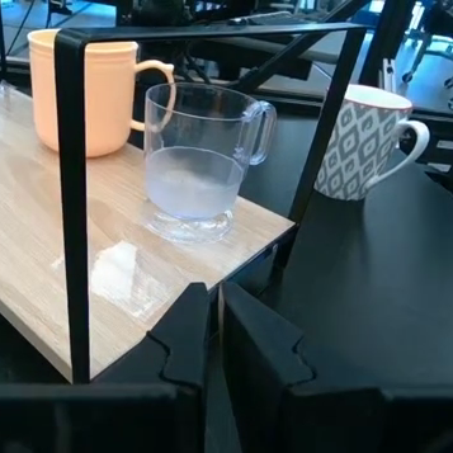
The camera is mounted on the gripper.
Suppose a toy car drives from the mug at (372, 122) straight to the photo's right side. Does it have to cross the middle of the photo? No.
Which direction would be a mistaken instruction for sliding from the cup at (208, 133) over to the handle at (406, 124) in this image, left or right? Left.
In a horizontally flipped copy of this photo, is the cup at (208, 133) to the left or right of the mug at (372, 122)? Right.
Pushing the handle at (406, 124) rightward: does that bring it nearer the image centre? No.
